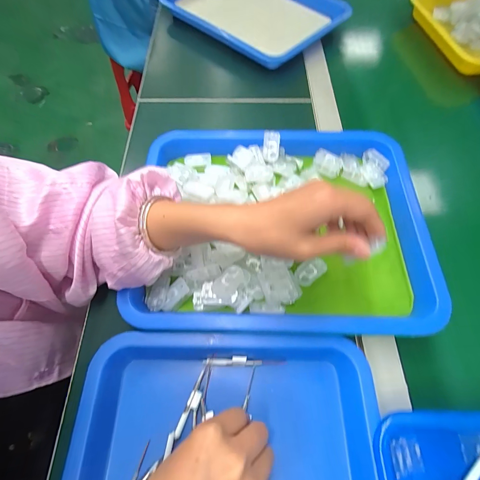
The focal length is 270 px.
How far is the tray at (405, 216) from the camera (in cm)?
33.1
